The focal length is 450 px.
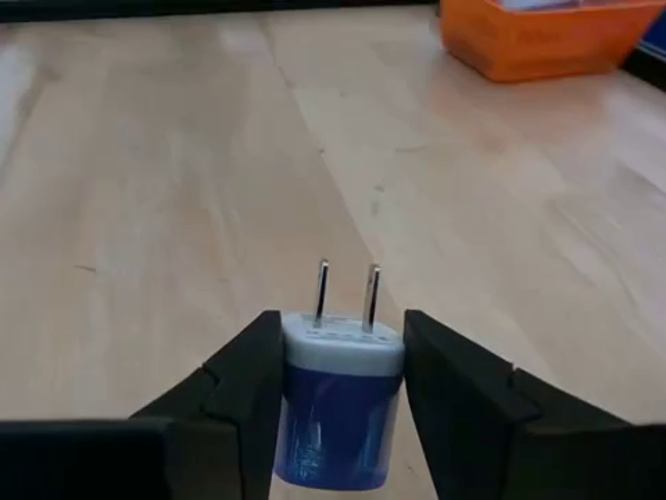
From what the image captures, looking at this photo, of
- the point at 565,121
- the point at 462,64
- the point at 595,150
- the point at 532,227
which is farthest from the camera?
the point at 462,64

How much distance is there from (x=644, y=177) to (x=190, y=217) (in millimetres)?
273

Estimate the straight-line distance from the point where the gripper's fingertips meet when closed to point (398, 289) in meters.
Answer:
0.099

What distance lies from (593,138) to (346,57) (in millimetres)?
211

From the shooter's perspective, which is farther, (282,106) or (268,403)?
(282,106)

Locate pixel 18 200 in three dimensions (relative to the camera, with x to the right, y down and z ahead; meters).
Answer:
(-0.171, -0.027, 0.231)

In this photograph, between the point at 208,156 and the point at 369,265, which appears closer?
the point at 369,265

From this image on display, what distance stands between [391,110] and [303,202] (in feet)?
0.431

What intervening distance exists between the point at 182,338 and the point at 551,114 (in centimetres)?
31.0

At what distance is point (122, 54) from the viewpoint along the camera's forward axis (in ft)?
1.268

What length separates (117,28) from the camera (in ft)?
1.435

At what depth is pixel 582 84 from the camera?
39.0cm

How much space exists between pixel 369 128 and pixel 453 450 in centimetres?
26.4

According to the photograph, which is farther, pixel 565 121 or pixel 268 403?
pixel 565 121

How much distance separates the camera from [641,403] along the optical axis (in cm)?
17.2

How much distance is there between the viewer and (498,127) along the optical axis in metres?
0.326

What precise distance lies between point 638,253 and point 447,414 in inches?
8.06

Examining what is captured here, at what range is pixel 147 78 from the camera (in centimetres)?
35.3

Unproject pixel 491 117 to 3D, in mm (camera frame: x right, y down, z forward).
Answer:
(115, -96, 336)

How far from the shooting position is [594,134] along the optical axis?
327 mm

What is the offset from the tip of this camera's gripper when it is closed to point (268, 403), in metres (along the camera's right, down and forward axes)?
(-0.014, 0.008, -0.030)

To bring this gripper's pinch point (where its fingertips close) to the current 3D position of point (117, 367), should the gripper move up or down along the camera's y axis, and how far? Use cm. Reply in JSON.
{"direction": "down", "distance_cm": 2.6}

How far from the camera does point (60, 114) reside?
30.2cm

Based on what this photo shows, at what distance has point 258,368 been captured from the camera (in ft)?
0.242

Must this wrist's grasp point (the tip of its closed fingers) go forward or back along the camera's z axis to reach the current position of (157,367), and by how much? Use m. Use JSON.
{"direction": "forward", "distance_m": 0.056}

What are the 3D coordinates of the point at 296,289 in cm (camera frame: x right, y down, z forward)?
(-1.7, 1.8, 20.0)

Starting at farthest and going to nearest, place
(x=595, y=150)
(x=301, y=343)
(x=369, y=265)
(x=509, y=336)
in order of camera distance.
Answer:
(x=595, y=150)
(x=369, y=265)
(x=509, y=336)
(x=301, y=343)
